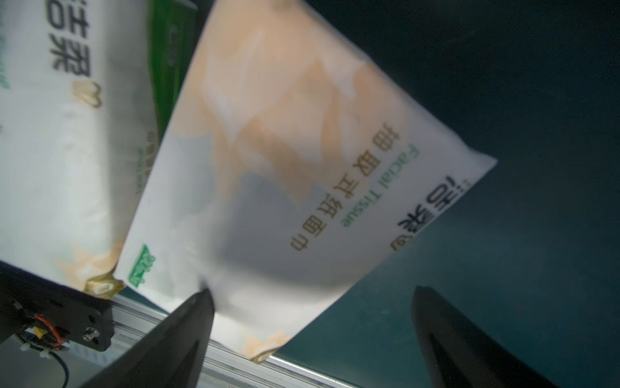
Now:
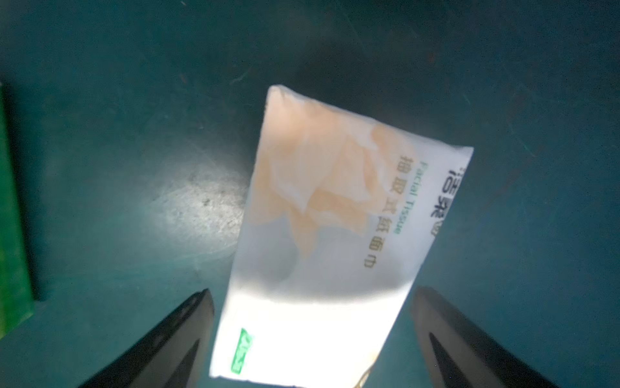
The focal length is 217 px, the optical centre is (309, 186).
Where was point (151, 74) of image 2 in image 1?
[354, 13]
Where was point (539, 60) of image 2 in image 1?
out of view
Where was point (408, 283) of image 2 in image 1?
moved
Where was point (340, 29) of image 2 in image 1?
out of view
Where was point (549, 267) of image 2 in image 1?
out of view
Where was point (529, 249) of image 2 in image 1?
out of view
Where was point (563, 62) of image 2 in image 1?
out of view
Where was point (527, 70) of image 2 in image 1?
out of view
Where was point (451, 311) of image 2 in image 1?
on the gripper
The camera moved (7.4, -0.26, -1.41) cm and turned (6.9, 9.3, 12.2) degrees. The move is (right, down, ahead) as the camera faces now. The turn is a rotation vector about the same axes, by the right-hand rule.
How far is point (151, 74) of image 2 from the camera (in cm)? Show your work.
Same point in image 1: (354, 13)
Lens distortion: small, but non-square pixels can throw off triangulation
Depth by eye ≈ 11.5 cm
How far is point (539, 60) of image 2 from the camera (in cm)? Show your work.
Same point in image 1: out of view, so can't triangulate
Depth by eye ≈ 13.4 cm
